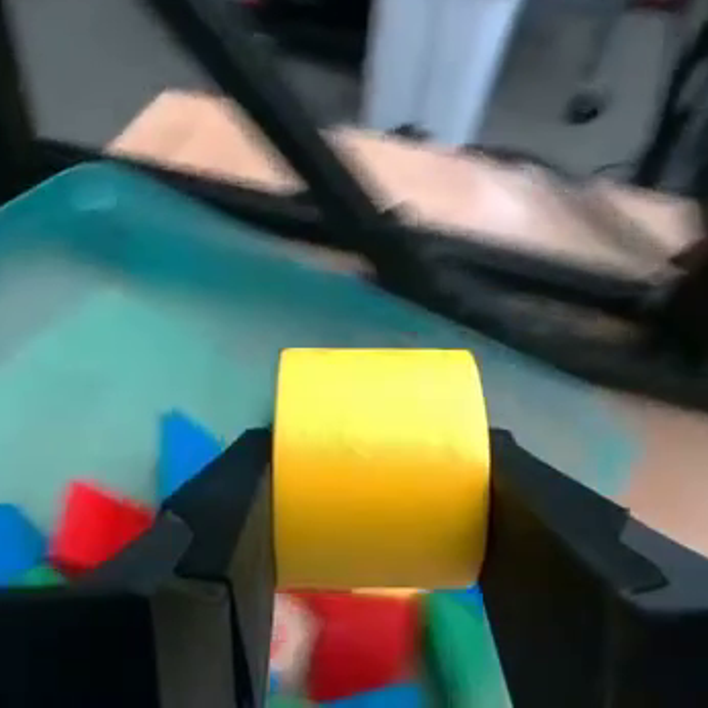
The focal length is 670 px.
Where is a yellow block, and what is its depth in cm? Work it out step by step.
Pixel: (381, 412)
Edge pixels: (380, 350), (380, 586)
Span in pixels = 586 - 350 = 236 px
Physical span ≈ 3.4 cm
Depth = focal length × physical span / span in pixels = 670 × 3.4 / 236 = 9.7 cm
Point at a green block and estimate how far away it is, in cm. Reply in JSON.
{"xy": [463, 649], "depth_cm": 19.1}
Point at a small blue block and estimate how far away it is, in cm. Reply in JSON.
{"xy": [189, 445], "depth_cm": 24.2}
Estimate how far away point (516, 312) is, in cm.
31.5
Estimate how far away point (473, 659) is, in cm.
18.9
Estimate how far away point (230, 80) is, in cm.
25.3
